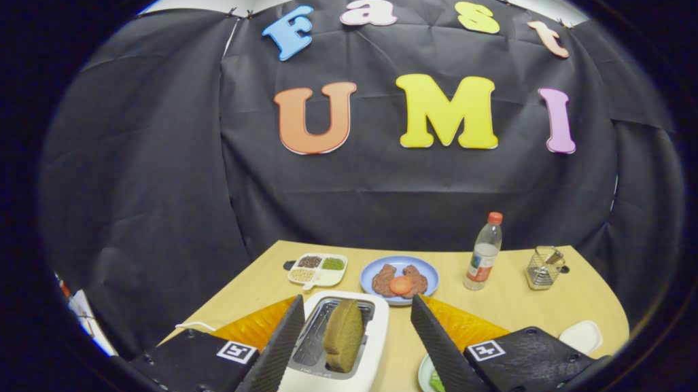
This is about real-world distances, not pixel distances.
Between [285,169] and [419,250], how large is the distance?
646mm

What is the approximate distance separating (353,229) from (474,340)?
2.610 feet

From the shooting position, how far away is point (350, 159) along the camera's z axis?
806 millimetres

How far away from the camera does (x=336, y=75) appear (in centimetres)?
73.3

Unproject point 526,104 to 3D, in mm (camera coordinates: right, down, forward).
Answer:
(674, -417, 553)

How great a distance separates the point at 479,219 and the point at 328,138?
67.7cm

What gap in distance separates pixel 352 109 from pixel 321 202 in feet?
1.42

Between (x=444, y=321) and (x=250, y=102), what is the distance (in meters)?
0.97

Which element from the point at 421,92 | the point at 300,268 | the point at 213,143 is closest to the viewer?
the point at 300,268

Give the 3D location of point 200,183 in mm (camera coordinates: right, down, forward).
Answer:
(-581, -64, 712)

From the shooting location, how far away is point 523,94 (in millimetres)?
543

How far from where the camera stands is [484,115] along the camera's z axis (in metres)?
0.64

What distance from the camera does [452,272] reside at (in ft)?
1.81

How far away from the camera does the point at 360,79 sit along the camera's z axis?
72.1cm

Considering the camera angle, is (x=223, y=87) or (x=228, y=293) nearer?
(x=228, y=293)

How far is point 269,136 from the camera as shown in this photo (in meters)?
0.81

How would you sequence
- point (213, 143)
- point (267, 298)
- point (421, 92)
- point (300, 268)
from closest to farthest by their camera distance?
point (267, 298) < point (300, 268) < point (421, 92) < point (213, 143)

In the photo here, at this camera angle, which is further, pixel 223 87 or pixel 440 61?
pixel 223 87

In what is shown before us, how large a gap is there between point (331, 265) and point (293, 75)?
835mm

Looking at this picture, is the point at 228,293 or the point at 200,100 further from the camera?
the point at 200,100

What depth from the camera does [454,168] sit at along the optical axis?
0.72m

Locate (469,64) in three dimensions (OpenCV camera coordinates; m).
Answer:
(0.442, -0.579, 0.581)

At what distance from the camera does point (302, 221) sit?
880 millimetres
